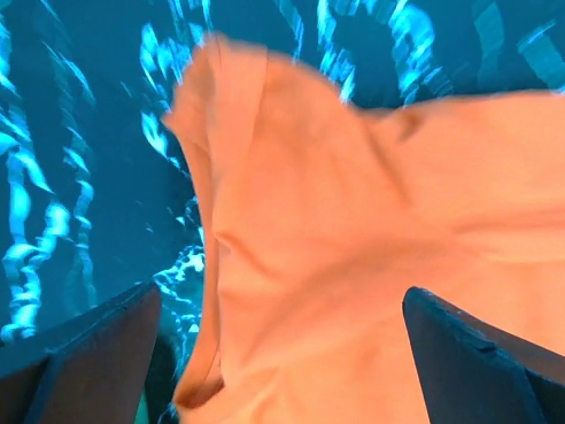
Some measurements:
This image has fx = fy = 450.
As the crow flies, the surface at (33, 360) to the surface at (484, 93) is 30.3cm.
Judging by eye, the surface at (507, 292) is 29.9cm from the camera.
The estimated depth of the surface at (33, 360) from the camera is 8.0cm.
The depth of the surface at (484, 93) is 30.0cm.
The surface at (18, 155) lies at roughly 31.4cm from the camera.
